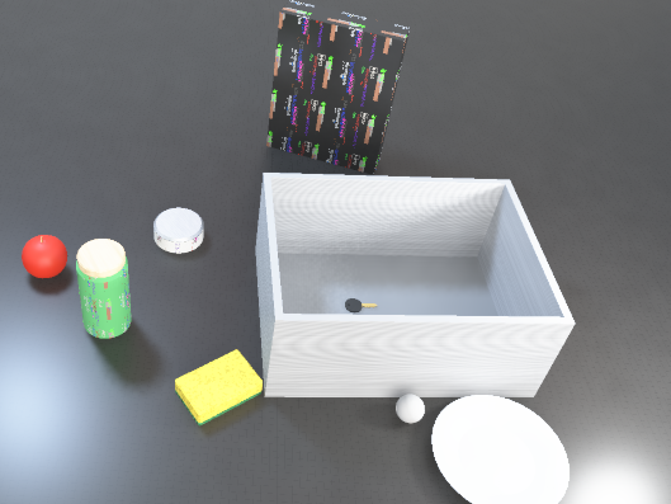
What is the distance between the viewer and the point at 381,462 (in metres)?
1.030

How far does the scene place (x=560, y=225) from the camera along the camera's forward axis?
1.449 m

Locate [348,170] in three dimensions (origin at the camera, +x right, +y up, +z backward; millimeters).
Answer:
(24, 159, -1479)

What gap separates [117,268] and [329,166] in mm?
578

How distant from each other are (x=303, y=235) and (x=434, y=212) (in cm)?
21.9

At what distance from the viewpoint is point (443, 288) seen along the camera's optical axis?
128.0cm

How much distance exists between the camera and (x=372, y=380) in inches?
42.30

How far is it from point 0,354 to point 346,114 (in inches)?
29.03

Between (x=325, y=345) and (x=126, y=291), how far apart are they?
0.986 feet

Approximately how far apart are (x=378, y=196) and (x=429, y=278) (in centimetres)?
17.8

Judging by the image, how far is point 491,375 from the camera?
1.097m

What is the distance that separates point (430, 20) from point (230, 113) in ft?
2.304

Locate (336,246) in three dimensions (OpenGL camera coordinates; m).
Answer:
(0.002, 0.009, -1.288)

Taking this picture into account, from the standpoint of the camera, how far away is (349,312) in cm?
121.0

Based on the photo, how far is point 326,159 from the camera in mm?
1483

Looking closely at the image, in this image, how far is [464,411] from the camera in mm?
1095

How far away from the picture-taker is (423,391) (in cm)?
110.8

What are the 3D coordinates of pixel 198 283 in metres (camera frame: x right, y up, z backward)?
(-0.223, -0.052, -1.210)
